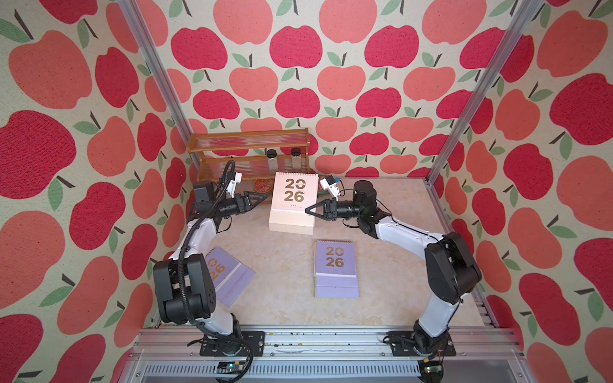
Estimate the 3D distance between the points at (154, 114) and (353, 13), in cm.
76.3
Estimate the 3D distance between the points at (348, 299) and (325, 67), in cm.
85.8
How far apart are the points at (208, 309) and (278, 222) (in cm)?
36.0
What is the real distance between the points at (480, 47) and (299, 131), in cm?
70.6
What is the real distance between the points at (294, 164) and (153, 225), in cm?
57.7
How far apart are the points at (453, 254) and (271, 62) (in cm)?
84.2
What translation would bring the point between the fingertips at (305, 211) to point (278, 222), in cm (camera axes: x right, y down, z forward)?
-9.0, 3.5, 0.4
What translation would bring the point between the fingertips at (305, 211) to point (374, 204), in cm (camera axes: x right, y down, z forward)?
21.1, -2.6, -6.1
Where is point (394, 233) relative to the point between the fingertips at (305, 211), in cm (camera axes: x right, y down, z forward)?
23.3, 4.9, -15.9
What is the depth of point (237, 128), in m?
1.04
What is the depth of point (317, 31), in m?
0.79
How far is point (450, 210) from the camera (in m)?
1.11
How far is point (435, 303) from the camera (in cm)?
57.4
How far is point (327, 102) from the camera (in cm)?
96.8
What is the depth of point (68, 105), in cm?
53.3
